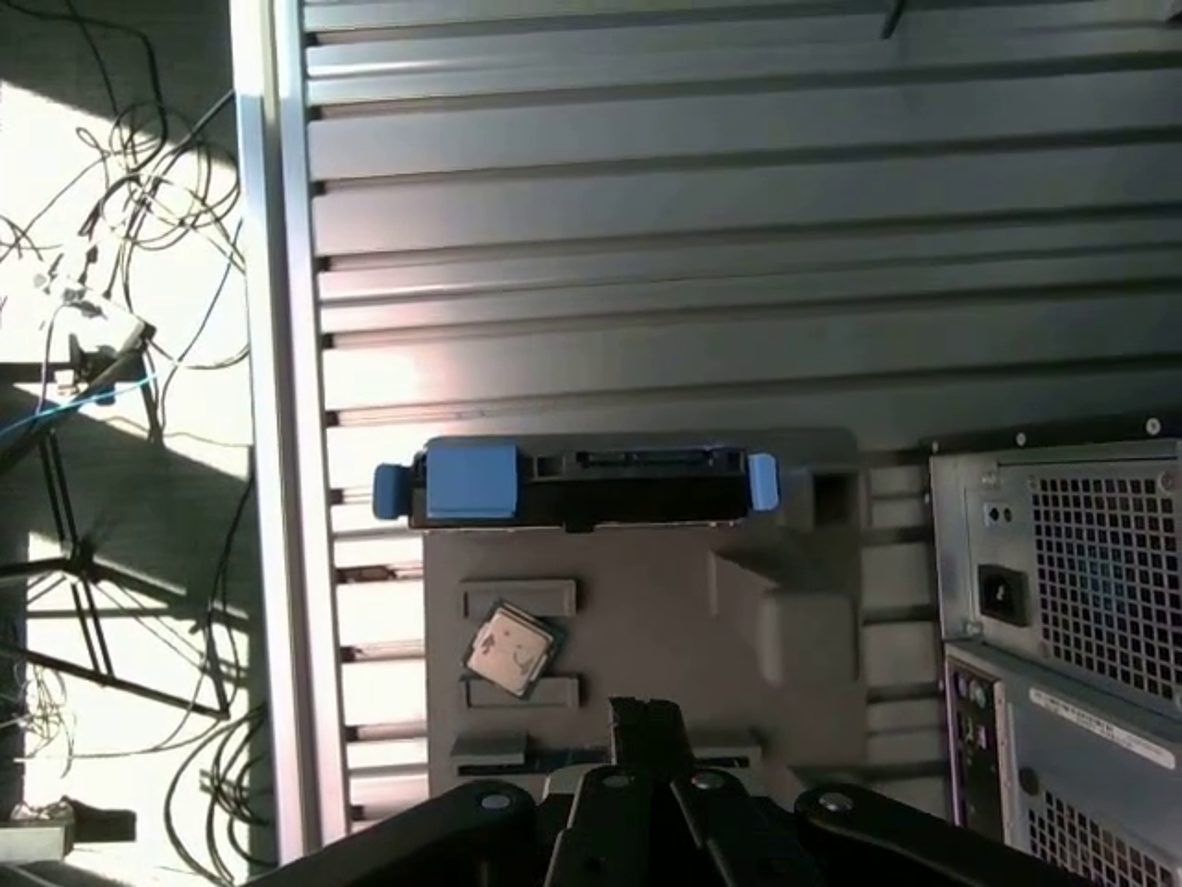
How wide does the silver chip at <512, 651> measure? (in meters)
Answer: My estimate is 0.038 m.
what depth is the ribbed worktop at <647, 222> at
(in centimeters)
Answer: Its depth is about 37.7 cm.
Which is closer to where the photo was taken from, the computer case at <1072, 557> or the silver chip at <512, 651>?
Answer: Closer: the computer case
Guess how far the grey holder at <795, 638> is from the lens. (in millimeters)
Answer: Roughly 226 mm from the viewpoint.
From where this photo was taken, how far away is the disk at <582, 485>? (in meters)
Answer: I'd estimate 0.216 m.
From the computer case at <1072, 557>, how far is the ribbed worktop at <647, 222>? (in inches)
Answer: 9.6 in or so.
